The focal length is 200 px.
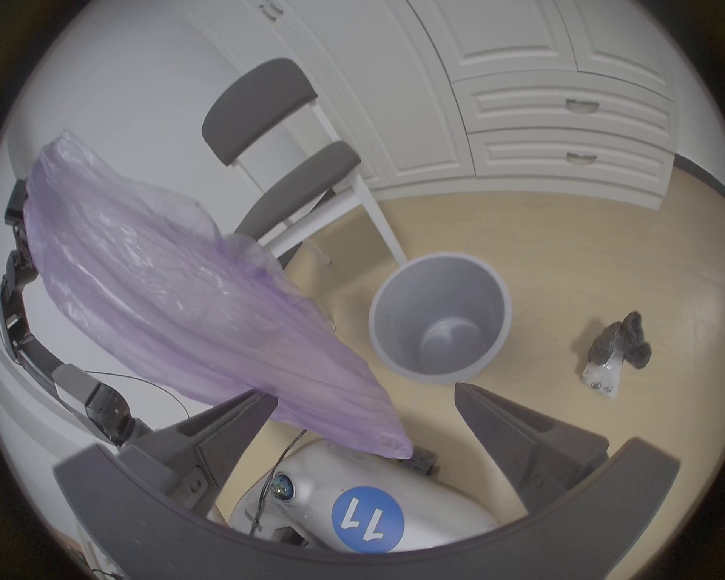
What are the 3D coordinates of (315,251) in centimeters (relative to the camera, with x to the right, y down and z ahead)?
(-21.8, -17.9, 87.1)

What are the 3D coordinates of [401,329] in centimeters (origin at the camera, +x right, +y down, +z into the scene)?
(8.7, 8.8, 43.0)

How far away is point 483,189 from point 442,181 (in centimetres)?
17.9

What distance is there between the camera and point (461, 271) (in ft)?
1.107

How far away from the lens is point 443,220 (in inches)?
28.46

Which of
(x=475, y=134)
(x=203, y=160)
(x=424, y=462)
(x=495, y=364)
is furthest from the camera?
(x=203, y=160)

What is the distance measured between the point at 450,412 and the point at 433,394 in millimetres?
59

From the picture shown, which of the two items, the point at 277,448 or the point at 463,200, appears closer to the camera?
the point at 277,448

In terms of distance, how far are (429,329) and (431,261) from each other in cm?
22.5

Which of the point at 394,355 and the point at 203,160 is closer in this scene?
the point at 394,355

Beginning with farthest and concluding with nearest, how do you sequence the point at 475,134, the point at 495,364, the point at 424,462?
1. the point at 475,134
2. the point at 495,364
3. the point at 424,462

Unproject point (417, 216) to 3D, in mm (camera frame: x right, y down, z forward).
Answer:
(240, -327, 813)

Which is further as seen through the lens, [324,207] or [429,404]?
[429,404]

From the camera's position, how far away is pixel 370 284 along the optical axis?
2.388ft

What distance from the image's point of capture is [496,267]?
50.8 centimetres

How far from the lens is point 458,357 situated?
439 mm

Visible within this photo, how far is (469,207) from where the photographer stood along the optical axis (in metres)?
0.686

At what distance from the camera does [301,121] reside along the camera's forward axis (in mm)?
732

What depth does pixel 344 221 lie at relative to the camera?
1108mm

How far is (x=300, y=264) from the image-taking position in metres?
1.096

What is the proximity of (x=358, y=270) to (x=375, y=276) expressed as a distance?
0.098 meters

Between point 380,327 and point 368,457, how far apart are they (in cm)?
21.4

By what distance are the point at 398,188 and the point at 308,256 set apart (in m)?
0.615
